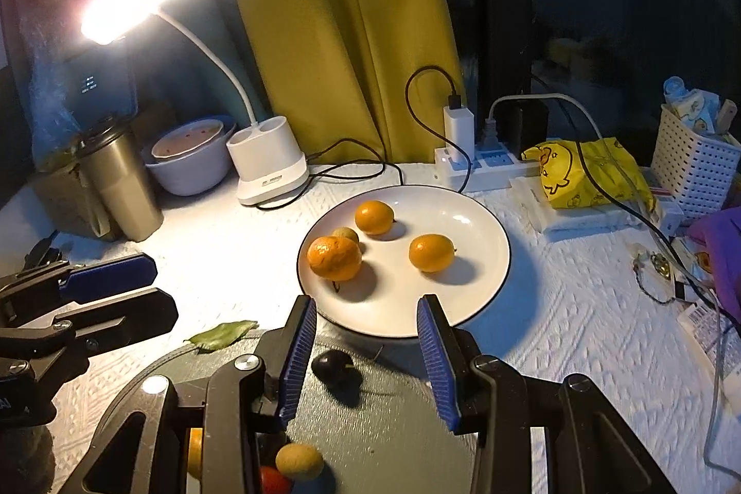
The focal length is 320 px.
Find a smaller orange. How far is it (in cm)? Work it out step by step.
Position in the image: (374, 216)
Opposite edges: (357, 209), (391, 226)
Span in the image = sqrt((391 - 357)^2 + (226 - 209)^2) = 38 px
Physical span ≈ 3.6 cm
Distance from the camera = focal length * physical span / span in the image = 320 * 3.6 / 38 = 30.3 cm
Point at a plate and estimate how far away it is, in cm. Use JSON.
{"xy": [374, 304], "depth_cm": 24.6}
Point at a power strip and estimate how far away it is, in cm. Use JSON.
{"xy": [497, 165], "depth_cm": 34.5}
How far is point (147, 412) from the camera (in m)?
0.05
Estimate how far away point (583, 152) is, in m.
0.28
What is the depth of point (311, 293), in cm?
24.2
